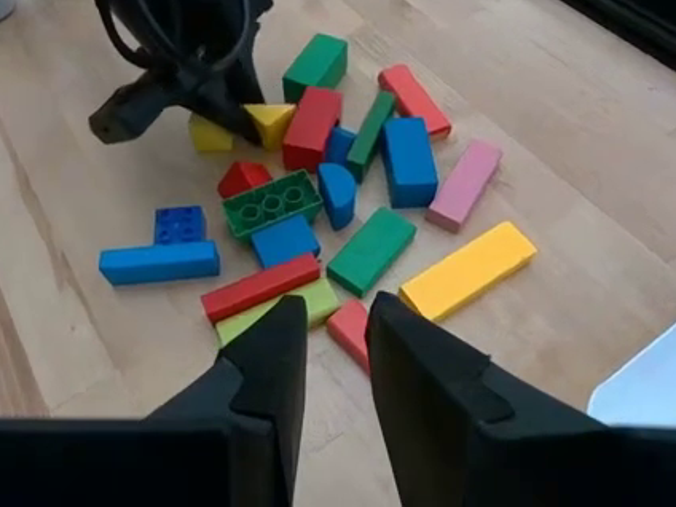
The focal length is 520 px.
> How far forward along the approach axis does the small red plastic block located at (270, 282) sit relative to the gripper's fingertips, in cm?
19.1 centimetres ahead.
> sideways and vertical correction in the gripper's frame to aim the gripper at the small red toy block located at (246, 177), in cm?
Move 4.5 centimetres left and 4.6 centimetres down.
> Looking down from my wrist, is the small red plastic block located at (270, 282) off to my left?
Yes.
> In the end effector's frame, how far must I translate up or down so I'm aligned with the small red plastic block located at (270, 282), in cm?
You'd move 9.3 centimetres down.
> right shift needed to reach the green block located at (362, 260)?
Yes.
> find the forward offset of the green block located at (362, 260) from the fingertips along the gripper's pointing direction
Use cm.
21.0 centimetres ahead.
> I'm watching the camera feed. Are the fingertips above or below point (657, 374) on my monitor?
In the shot, the fingertips are above point (657, 374).
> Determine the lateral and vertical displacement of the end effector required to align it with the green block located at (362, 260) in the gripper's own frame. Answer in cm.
It's 3.4 centimetres right and 8.7 centimetres down in the gripper's frame.
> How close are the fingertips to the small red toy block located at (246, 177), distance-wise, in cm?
I estimate 27.1 centimetres.
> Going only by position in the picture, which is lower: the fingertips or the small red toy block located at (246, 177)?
In the picture, the fingertips appear lower than the small red toy block located at (246, 177).
